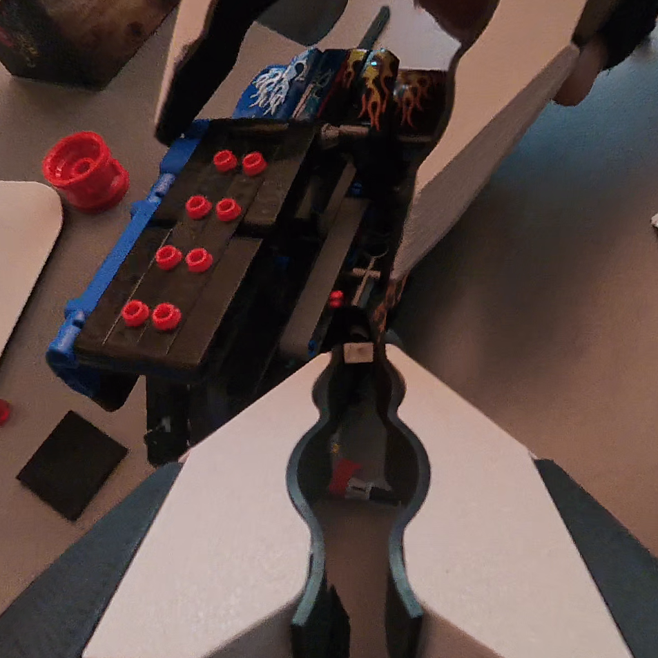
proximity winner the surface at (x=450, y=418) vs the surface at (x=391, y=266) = the surface at (x=450, y=418)
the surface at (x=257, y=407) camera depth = 0.108 m
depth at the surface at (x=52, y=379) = 0.237 m
